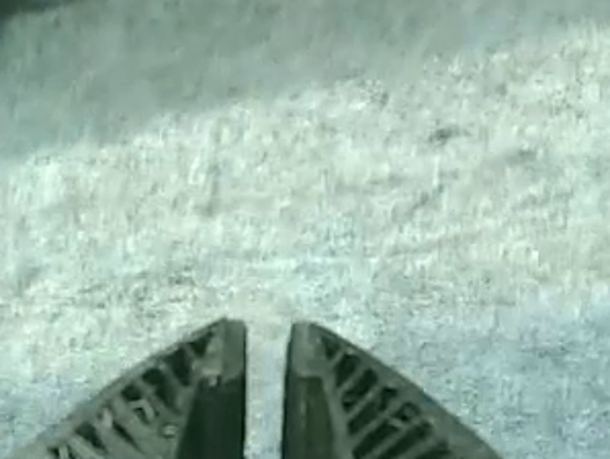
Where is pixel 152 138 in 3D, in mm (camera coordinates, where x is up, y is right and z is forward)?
(32, -53, 320)

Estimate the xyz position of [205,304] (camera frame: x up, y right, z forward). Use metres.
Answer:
(-0.025, -0.034, 0.313)

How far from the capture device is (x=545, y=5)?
296 mm

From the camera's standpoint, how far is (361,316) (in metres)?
0.303

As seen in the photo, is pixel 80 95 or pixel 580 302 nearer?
pixel 580 302

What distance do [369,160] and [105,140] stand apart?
9.4cm

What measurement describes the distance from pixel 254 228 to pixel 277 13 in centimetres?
7.4

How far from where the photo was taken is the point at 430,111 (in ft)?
0.988

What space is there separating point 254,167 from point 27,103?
3.43 inches

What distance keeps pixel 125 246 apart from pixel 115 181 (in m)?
0.023

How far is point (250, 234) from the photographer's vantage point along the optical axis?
0.312 m

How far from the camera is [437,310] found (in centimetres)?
29.9

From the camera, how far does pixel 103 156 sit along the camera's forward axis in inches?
12.71

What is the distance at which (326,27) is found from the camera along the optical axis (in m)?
0.310

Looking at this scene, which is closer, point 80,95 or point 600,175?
point 600,175

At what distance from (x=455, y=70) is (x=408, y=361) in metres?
0.096

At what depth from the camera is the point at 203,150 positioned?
316 millimetres

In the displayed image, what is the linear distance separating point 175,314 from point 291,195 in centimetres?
5.7

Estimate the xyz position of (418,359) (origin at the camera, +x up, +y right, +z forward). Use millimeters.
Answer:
(-42, 37, 300)

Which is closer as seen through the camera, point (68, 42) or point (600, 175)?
point (600, 175)

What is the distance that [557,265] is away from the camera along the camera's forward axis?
0.292m
